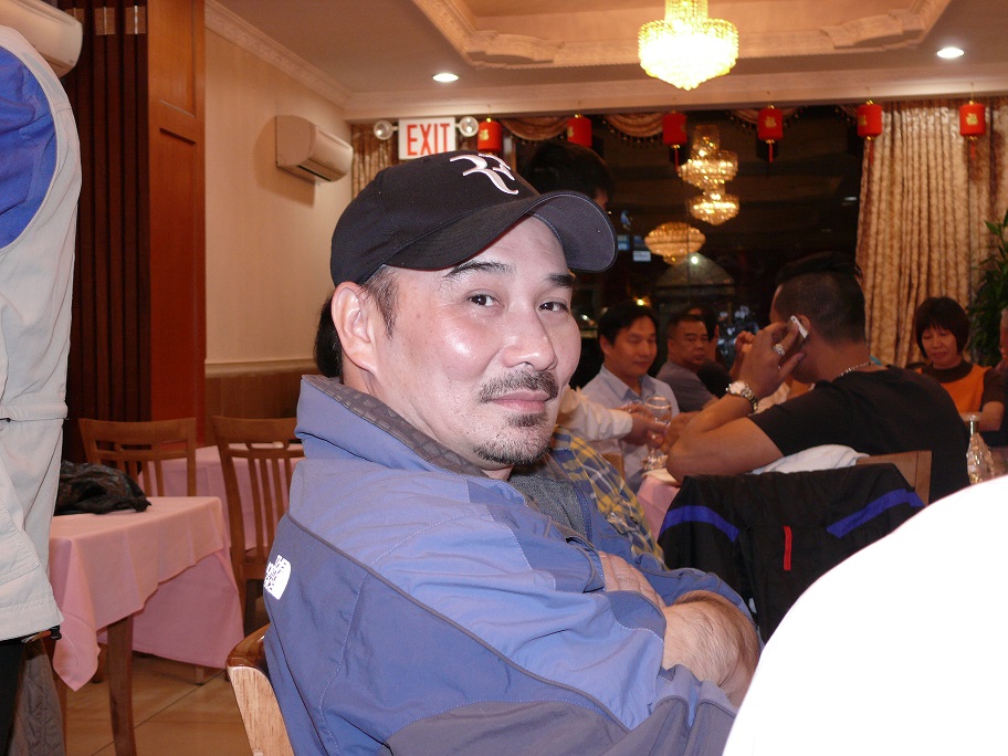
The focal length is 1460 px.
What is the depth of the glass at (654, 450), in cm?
400.0
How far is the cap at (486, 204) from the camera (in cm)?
112.0
